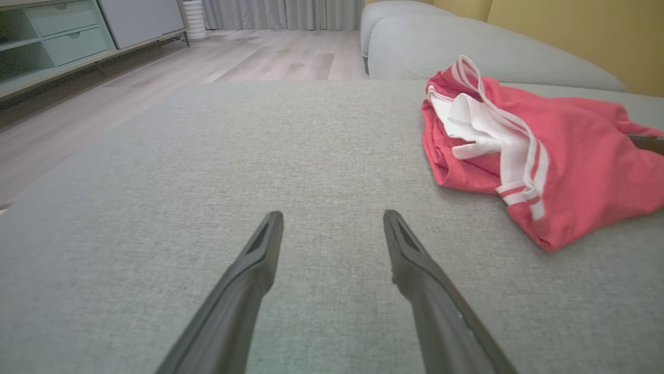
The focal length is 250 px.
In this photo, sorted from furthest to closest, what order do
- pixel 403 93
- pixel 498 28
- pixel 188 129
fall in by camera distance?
1. pixel 498 28
2. pixel 403 93
3. pixel 188 129

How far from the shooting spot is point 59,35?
1290 millimetres

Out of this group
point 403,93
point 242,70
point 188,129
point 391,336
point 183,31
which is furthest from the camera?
point 183,31

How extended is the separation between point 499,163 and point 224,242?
196mm

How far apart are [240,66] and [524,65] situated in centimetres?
183.1

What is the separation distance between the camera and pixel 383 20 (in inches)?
49.55

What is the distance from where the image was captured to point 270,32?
308.8cm

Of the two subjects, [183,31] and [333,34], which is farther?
[333,34]

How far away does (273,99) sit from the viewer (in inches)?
12.83

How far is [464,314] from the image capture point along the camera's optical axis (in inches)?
2.51

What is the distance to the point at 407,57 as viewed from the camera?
66.7 centimetres

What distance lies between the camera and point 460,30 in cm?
82.1

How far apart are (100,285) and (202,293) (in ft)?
0.210

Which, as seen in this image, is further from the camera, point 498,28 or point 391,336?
point 498,28

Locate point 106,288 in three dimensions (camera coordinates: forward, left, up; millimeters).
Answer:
(144, 133, -52)

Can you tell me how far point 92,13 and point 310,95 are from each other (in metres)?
2.085

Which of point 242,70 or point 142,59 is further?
point 142,59

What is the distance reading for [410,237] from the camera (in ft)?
0.298

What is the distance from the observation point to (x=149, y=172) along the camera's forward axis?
0.709ft

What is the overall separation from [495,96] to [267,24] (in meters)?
3.772

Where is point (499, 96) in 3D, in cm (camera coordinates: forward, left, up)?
(21.6, -14.5, 9.0)

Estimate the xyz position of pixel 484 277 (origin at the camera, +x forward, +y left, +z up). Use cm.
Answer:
(14.2, -8.6, -4.4)

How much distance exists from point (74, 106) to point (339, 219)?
6.257ft
